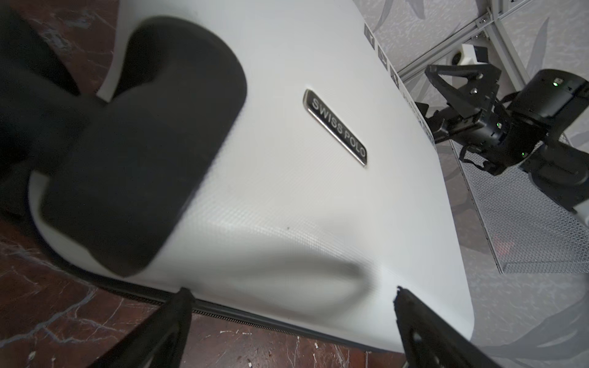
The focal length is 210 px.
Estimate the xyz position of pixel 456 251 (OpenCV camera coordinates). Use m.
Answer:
(0.195, 0.076, 0.247)

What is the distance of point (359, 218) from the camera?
11.7cm

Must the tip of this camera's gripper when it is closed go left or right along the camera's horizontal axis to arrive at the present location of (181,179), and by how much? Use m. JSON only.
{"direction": "left", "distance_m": 0.039}

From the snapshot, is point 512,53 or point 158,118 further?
point 512,53

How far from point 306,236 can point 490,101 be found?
1.103 feet

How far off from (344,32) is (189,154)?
0.615ft

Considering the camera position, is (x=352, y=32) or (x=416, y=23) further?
(x=416, y=23)

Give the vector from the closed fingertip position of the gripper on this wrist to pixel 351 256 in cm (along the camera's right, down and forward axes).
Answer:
(3.0, -1.5, 1.3)

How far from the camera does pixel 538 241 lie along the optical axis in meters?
0.507

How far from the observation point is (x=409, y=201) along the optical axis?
0.579ft

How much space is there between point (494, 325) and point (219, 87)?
0.884m

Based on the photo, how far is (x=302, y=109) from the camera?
0.364 feet

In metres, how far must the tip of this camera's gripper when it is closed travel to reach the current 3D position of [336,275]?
0.025

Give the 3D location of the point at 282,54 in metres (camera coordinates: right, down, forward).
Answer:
(-0.006, -0.067, 0.115)

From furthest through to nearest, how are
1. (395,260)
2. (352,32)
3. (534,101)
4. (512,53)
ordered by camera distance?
(512,53)
(534,101)
(352,32)
(395,260)

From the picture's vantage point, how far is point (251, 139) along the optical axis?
0.087 metres

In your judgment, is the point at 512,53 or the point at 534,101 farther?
the point at 512,53

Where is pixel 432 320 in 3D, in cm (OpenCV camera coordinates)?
(4.8, 4.5, 7.1)

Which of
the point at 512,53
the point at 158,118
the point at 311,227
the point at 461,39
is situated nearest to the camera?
the point at 158,118

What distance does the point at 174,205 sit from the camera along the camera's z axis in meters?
0.073

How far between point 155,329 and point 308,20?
0.624 ft

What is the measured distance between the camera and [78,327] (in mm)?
173

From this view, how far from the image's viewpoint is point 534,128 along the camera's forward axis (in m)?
0.302

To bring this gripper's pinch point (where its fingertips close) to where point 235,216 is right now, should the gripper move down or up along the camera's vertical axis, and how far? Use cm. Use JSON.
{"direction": "up", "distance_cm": 3.9}

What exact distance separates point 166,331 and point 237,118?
7.9cm

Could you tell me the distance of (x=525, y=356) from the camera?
0.544m

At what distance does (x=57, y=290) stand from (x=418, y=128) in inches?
15.87
